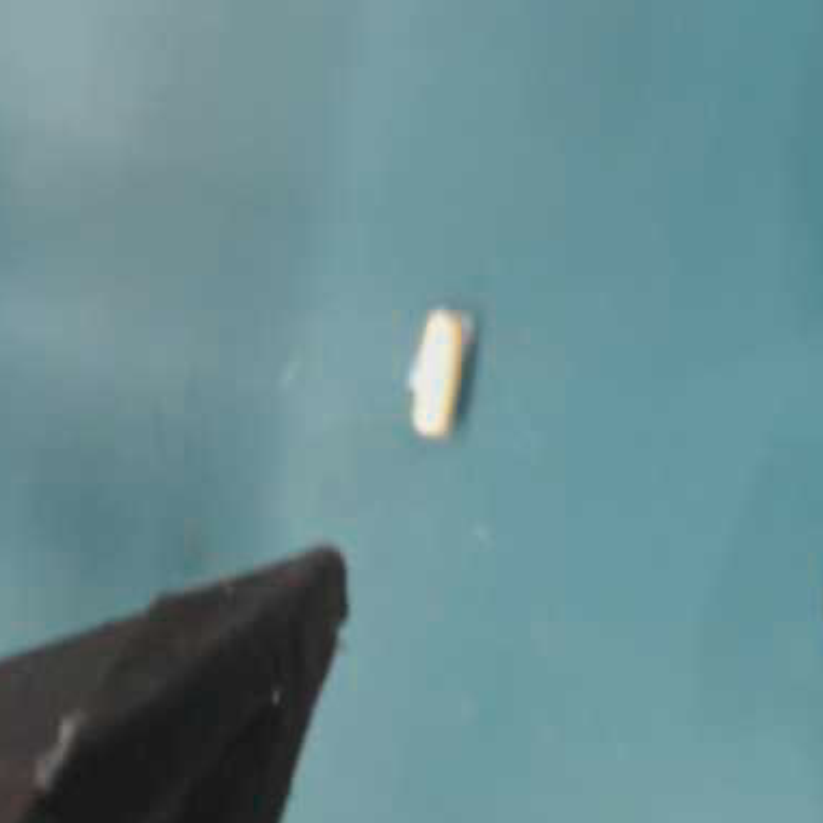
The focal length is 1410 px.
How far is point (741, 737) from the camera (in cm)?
32.0
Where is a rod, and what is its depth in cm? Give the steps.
Pixel: (440, 373)
Endpoints: (431, 440), (453, 308)
Span in pixels = √((453 - 431)² + (440 - 308)²) = 134 px
Actual span ≈ 3.0 cm
Distance from the camera = focal length × actual span / span in pixels = 1410 × 3.0 / 134 = 31.6 cm
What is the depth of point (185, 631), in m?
0.13
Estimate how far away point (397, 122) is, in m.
0.32
